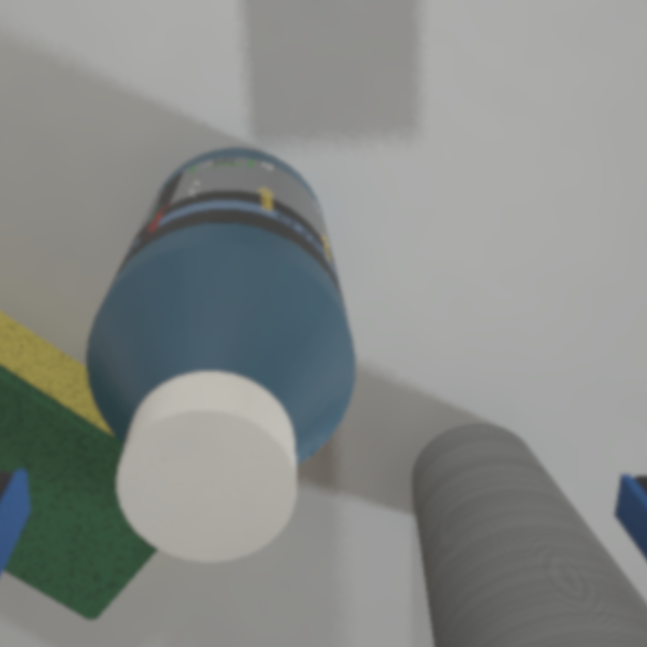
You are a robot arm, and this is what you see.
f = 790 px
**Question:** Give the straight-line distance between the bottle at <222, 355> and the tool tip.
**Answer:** 3.3 centimeters

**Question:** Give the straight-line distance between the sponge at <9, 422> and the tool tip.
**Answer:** 15.4 centimeters

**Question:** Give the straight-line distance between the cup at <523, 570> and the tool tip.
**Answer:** 11.3 centimeters

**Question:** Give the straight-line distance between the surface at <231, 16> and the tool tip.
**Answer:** 16.1 centimeters

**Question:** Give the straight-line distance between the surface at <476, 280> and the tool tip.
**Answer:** 16.1 centimeters

